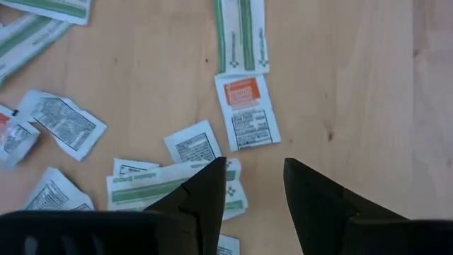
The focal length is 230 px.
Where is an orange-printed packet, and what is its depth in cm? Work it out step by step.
Location: (250, 122)
Edge pixels: (240, 77), (256, 146)
Span in the image = √((256 − 240)² + (146 − 77)²) = 71 px
Actual span ≈ 4.7 cm
Depth = focal length × actual span / span in the image = 230 × 4.7 / 71 = 15.2 cm
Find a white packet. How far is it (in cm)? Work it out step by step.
Location: (192, 144)
Edge pixels: (171, 156), (215, 137)
Span in the image = √((215 − 171)² + (156 − 137)²) = 48 px
Actual span ≈ 3.1 cm
Depth = focal length × actual span / span in the image = 230 × 3.1 / 48 = 14.9 cm
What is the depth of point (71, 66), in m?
0.164
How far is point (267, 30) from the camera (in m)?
0.155
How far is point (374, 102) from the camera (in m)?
0.143
